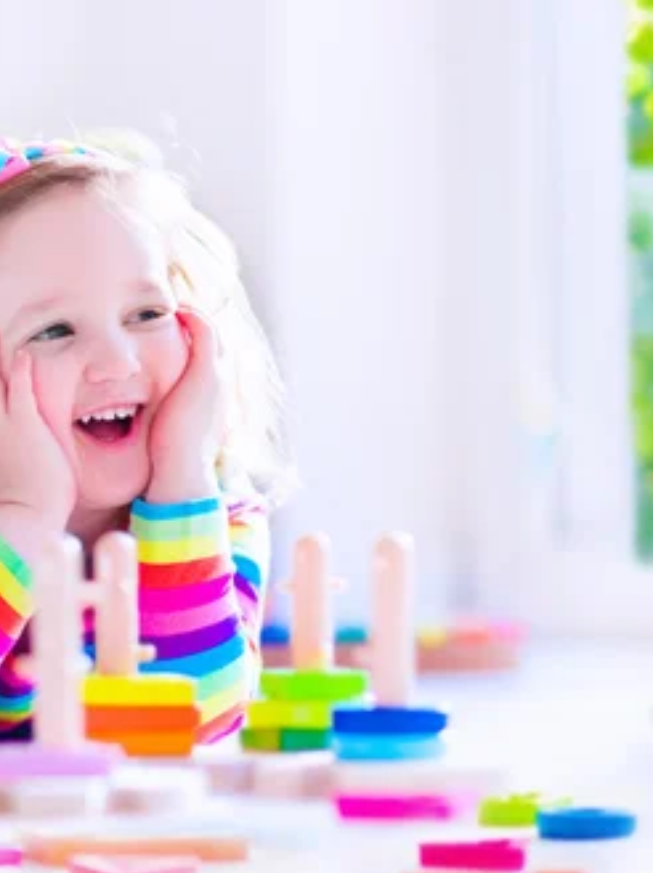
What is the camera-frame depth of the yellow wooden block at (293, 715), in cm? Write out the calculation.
Edges: (246, 713), (331, 714)
True span across the view: about 3.6 cm
Apparent span = sqrt((331 - 246)^2 + (714 - 713)^2) = 85 px
Focal length: about 4000 px
Distance from the camera = focal length * true span / apparent span = 4000 * 3.6 / 85 = 169.4 cm
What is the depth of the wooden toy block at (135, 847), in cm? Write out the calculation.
Edges: (24, 850), (247, 850)
True span across the view: about 8.5 cm
Apparent span = 247 - 24 = 223 px
Distance from the camera = focal length * true span / apparent span = 4000 * 8.5 / 223 = 152.5 cm
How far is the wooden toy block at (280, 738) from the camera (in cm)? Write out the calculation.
Edges: (241, 739), (330, 741)
True span across the view: about 3.8 cm
Apparent span = sqrt((330 - 241)^2 + (741 - 739)^2) = 89 px
Distance from the camera = focal length * true span / apparent span = 4000 * 3.8 / 89 = 170.8 cm
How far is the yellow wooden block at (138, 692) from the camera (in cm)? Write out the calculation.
Edges: (82, 690), (195, 691)
True span across the view: about 4.9 cm
Apparent span = sqrt((195 - 82)^2 + (691 - 690)^2) = 113 px
Distance from the camera = focal length * true span / apparent span = 4000 * 4.9 / 113 = 173.5 cm
